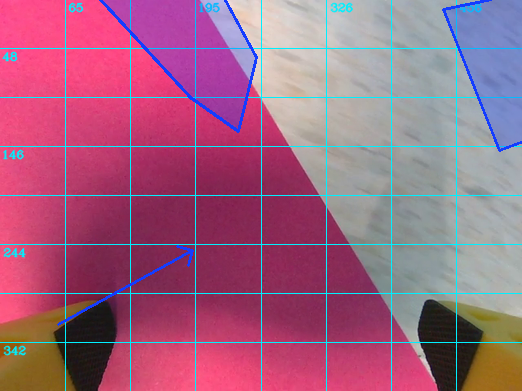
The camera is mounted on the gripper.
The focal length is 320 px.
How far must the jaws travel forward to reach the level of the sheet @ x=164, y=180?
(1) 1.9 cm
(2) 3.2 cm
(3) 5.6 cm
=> (1) 1.9 cm
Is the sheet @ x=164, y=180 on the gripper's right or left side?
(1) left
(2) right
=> (1) left
